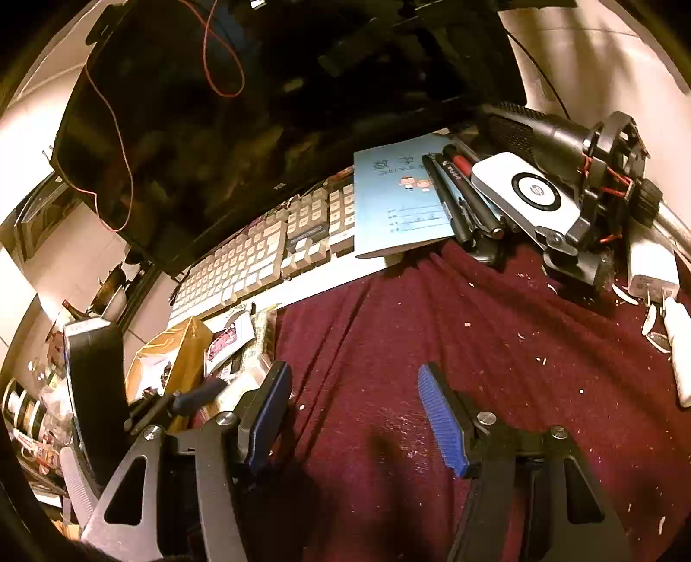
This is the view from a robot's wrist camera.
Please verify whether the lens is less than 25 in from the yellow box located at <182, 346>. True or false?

True

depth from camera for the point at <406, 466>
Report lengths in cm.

Around 11.9 cm.

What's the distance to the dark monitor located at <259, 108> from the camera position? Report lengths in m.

Approximately 0.255 m.

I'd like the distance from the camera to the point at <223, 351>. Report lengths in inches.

I'd estimate 9.1 in.

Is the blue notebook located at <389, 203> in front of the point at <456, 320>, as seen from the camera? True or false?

False

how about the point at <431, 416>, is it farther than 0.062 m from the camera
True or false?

True

